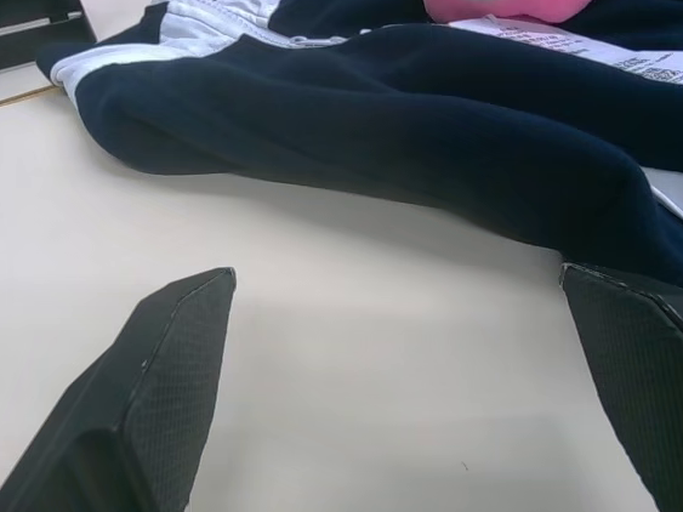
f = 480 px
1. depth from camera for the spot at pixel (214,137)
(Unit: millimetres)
190mm
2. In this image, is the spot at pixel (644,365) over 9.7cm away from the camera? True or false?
false
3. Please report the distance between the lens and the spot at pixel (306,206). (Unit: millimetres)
190mm
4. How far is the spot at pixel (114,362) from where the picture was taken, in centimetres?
6.4cm
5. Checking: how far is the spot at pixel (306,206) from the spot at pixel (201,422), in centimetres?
12.2cm
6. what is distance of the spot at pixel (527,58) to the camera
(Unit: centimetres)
16.4cm
